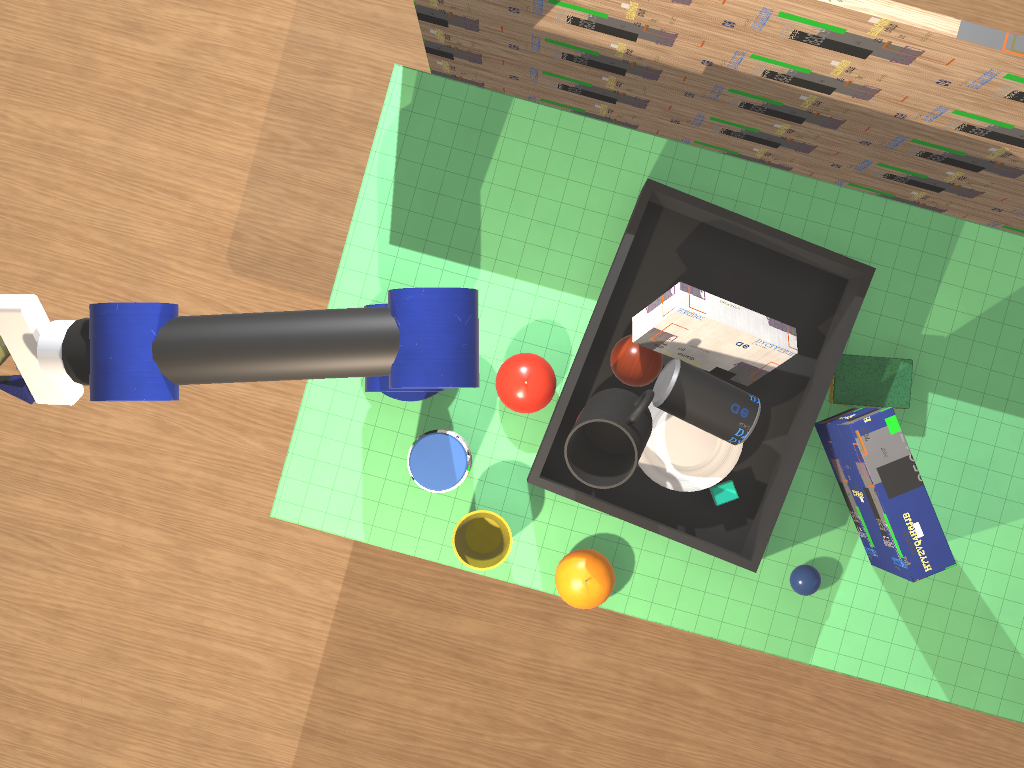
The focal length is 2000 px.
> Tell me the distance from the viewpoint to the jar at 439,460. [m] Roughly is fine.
2.4 metres
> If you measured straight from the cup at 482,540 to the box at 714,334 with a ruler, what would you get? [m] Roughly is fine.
0.4 metres
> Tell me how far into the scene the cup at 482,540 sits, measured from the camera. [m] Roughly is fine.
2.6 metres
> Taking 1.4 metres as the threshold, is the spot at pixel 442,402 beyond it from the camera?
yep
